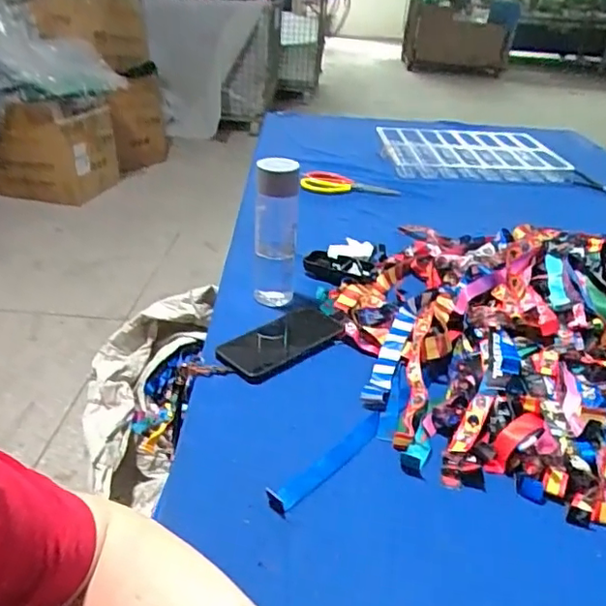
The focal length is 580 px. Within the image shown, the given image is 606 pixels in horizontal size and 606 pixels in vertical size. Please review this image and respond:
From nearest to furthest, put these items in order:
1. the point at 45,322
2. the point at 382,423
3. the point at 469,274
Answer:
the point at 382,423 < the point at 469,274 < the point at 45,322

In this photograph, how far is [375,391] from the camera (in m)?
0.66

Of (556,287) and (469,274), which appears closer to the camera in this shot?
(556,287)

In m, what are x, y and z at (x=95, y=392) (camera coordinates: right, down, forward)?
(-0.467, 0.201, 1.294)

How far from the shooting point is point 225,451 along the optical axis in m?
0.60

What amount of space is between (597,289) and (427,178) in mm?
747

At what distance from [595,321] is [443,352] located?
17.6 centimetres

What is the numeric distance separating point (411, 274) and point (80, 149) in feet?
7.43

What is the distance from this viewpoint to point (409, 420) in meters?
0.61

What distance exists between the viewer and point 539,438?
0.55 m

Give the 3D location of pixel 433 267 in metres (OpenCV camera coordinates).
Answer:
(0.206, -0.056, 0.910)

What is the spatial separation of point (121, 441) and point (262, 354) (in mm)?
617

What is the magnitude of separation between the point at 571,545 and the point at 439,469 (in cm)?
12.9

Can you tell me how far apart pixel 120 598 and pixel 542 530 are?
0.36 metres

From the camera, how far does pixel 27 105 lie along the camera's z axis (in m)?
2.47

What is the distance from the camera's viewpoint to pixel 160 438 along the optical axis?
4.031ft

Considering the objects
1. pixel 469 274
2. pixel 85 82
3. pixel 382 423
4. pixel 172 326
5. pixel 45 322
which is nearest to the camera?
pixel 382 423

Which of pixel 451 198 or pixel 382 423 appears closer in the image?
pixel 382 423

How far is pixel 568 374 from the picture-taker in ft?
2.09

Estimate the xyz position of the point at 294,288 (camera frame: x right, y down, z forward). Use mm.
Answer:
(-12, -21, 852)

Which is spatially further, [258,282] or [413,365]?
[258,282]

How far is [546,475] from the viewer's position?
0.54m

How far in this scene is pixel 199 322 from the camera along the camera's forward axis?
53.83 inches
